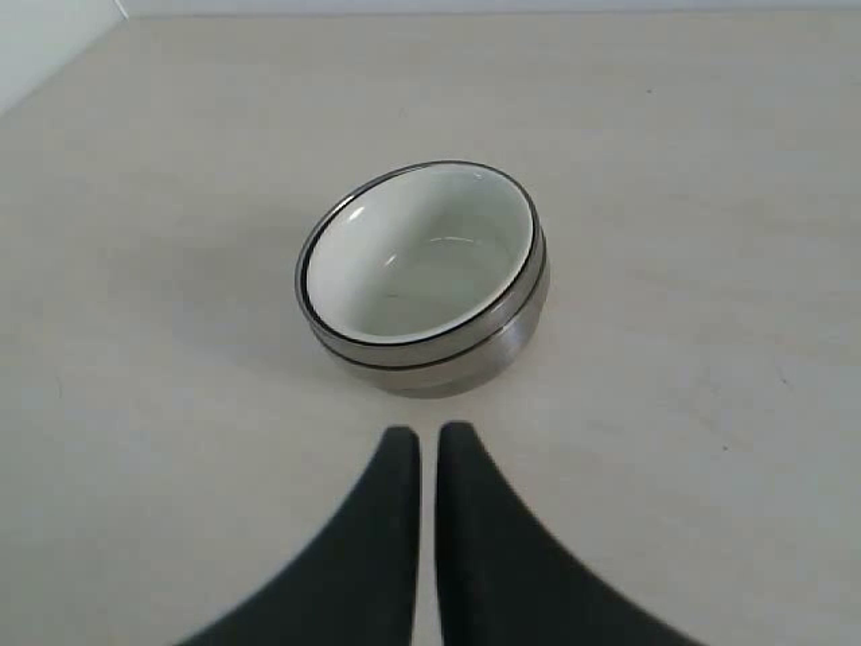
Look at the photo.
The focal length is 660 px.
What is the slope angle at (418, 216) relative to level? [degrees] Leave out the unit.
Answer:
81
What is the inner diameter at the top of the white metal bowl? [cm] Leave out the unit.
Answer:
12.4
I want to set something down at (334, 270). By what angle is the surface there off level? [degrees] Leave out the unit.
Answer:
71
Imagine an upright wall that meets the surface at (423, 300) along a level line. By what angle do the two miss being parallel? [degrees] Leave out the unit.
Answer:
78
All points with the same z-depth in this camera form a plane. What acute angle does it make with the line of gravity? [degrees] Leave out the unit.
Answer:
48
